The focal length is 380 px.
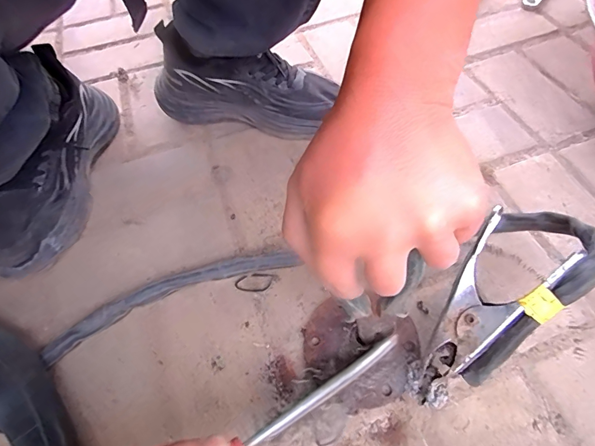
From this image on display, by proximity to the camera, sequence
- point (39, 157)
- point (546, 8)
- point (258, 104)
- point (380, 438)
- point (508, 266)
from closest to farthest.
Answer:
point (380, 438) < point (508, 266) < point (39, 157) < point (258, 104) < point (546, 8)

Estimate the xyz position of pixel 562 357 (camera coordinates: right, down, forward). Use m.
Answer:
(0.236, 0.119, 0.324)

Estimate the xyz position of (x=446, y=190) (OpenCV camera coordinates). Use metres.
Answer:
(0.068, -0.015, 0.169)

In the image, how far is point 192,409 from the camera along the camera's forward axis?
1.130ft

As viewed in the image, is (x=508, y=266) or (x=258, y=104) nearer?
(x=508, y=266)

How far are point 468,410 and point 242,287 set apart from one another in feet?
0.771

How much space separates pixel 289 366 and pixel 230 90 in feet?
1.092

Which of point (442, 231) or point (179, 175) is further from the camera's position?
point (179, 175)

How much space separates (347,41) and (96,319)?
0.542 m

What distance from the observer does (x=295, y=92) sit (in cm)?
47.7

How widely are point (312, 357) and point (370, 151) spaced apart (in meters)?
0.234

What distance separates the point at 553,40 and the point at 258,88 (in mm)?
480

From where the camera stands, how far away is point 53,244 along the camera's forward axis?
1.423 ft

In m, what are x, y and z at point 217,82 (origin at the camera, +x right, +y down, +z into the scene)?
(-0.097, -0.173, 0.474)

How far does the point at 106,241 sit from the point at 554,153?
0.546 meters

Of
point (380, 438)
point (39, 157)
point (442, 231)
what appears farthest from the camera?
point (39, 157)

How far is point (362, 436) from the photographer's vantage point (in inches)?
12.35

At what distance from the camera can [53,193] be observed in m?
0.432

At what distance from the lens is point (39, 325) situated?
40.6 centimetres

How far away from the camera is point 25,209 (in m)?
0.418

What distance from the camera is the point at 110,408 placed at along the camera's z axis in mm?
354

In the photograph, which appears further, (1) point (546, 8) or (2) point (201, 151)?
(1) point (546, 8)

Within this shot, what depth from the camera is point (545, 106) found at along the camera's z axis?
0.497 metres
